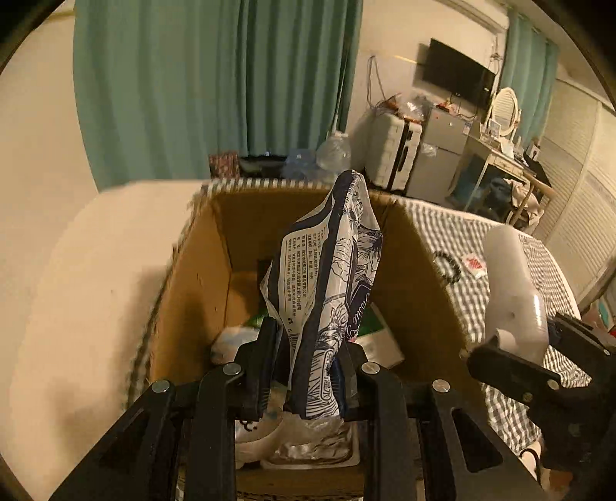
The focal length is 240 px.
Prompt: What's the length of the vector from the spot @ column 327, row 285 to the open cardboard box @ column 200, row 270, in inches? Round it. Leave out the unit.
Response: 7

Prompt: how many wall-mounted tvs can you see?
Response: there's one tv on the wall.

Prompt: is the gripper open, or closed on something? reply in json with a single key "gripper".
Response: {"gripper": "closed"}

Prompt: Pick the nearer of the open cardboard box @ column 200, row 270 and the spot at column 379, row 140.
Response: open cardboard box @ column 200, row 270

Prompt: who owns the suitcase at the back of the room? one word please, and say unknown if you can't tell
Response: unknown

